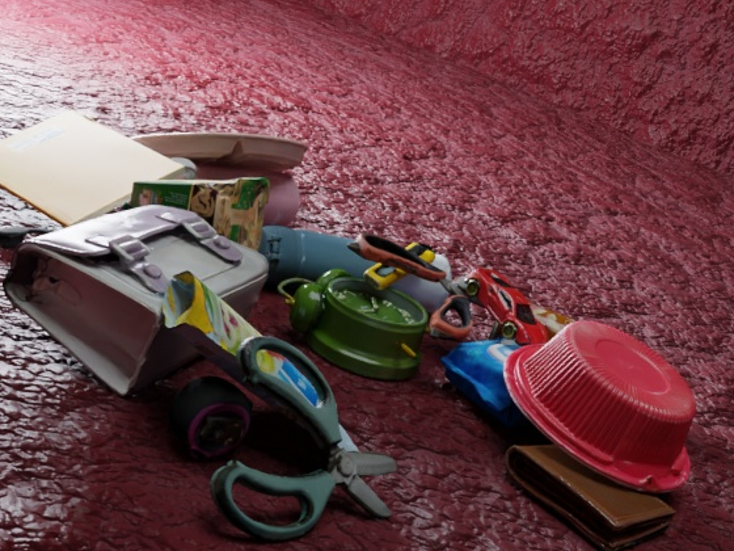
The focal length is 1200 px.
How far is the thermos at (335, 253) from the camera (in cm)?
127.1
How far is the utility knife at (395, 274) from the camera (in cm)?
122.1
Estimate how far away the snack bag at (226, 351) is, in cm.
92.2
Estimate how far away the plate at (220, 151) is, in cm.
138.5
